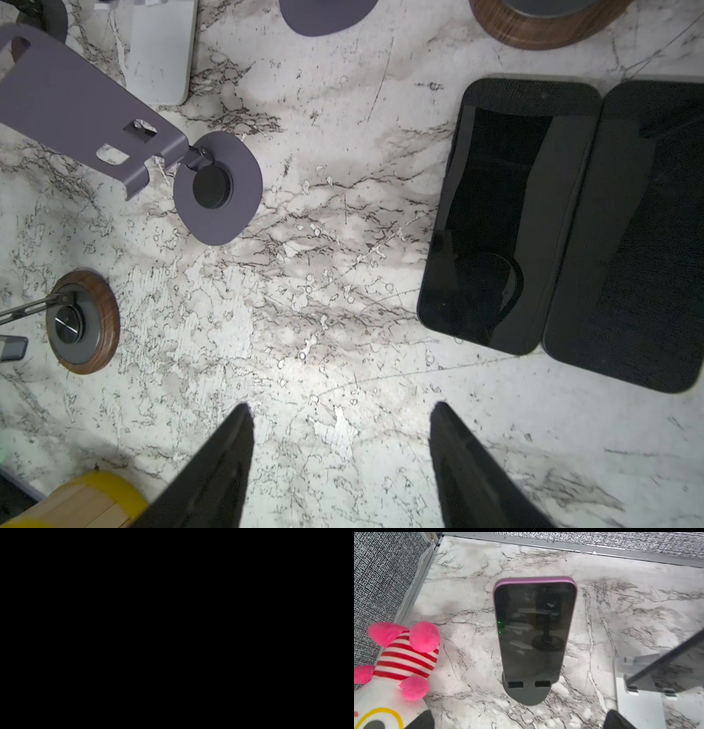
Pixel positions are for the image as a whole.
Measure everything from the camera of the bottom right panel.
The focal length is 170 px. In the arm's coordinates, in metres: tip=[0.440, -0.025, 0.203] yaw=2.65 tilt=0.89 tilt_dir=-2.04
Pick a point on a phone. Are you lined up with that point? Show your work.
Phone: pixel (533, 628)
Going straight down, the gripper lands at: (519, 711)
Gap right in the image: about 0.016 m
Gap up in the image: about 0.070 m
Image right, in the arm's axes = (cos(yaw), sin(yaw)) = (cos(2.65), sin(2.65)) = (-0.882, 0.472)
Image up, in the arm's axes = (-sin(yaw), cos(yaw)) = (-0.472, -0.882)
Move = gap right * image right + gap up * image up = 0.016 * (-0.882, 0.472) + 0.070 * (-0.472, -0.882) = (-0.047, -0.054) m
Target = tip + move = (0.440, -0.025) + (-0.047, -0.054) = (0.393, -0.079) m
Distance to move = sqrt((-0.047)^2 + (-0.054)^2) = 0.072 m
Lined up (within 0.02 m)? 0.072 >= 0.02, so no
